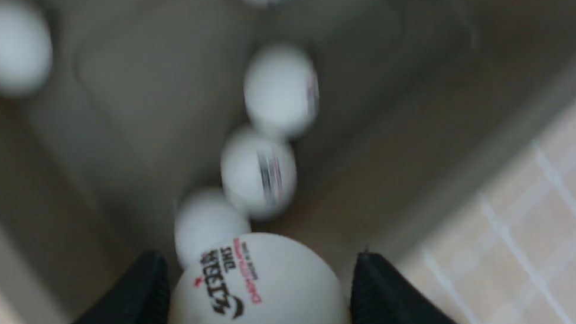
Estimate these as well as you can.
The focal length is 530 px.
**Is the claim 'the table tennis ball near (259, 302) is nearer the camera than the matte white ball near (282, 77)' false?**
No

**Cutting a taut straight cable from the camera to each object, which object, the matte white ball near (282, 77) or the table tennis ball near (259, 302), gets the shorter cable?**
The table tennis ball

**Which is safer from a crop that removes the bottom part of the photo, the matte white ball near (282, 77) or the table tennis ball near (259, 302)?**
The matte white ball

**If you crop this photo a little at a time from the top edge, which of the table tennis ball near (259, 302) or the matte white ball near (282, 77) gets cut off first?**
The matte white ball

